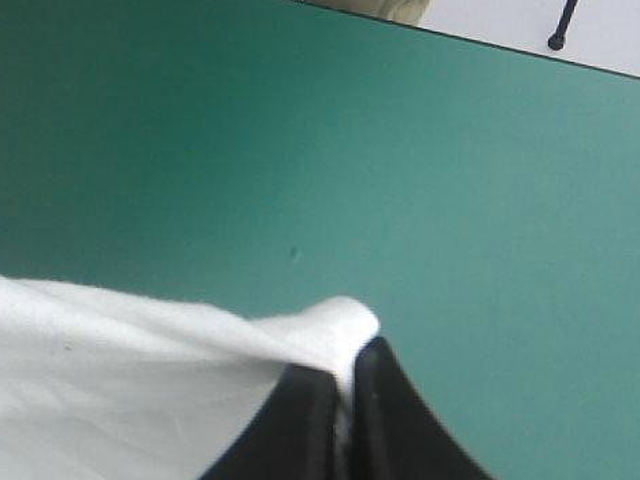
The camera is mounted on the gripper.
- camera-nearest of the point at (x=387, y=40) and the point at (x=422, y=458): point at (x=422, y=458)
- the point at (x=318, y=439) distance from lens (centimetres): 9
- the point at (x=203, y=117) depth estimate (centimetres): 35
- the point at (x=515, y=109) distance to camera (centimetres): 36
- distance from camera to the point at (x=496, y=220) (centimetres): 33
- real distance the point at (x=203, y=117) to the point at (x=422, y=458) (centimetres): 29
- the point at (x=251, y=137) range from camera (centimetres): 34
